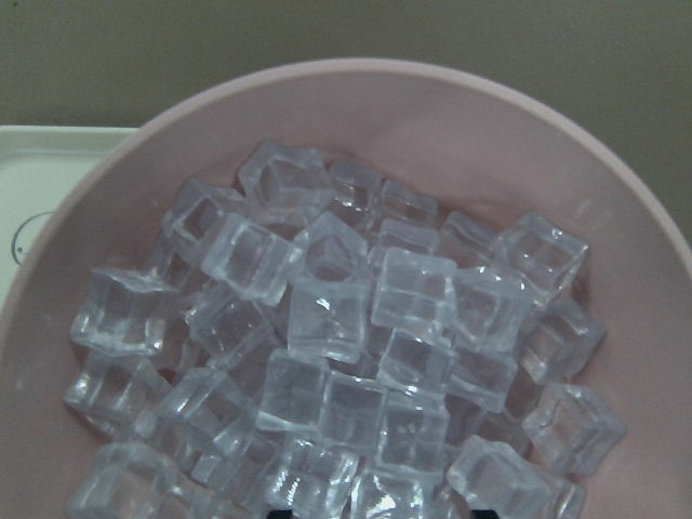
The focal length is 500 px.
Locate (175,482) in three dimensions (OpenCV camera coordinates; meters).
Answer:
(-0.056, 0.073, 0.166)

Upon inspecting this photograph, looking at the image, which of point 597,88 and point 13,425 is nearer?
point 13,425

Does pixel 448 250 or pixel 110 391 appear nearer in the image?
pixel 110 391

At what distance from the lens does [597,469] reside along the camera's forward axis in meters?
0.173

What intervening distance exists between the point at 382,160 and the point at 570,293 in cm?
8.1

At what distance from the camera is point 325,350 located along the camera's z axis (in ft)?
0.540

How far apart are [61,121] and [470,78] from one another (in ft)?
0.620

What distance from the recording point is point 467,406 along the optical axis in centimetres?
17.4

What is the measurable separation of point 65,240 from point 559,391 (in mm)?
166

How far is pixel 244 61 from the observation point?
230 millimetres

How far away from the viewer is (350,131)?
0.536 ft

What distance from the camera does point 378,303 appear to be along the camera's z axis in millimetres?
164

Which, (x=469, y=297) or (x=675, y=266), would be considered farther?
(x=469, y=297)

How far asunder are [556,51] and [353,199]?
133 mm

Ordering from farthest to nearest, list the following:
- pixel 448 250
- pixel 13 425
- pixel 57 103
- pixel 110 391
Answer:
1. pixel 57 103
2. pixel 448 250
3. pixel 110 391
4. pixel 13 425

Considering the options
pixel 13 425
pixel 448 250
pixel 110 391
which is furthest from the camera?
pixel 448 250

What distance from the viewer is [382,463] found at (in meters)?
0.165

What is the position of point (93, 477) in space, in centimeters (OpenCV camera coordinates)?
(-7.9, 6.7, 15.6)

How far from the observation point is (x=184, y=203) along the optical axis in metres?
0.162

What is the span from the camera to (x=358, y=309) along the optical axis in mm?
164

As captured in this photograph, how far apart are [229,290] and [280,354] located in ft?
0.089

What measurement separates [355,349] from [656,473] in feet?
0.329

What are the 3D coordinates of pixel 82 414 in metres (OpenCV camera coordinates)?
(-0.083, 0.048, 0.158)
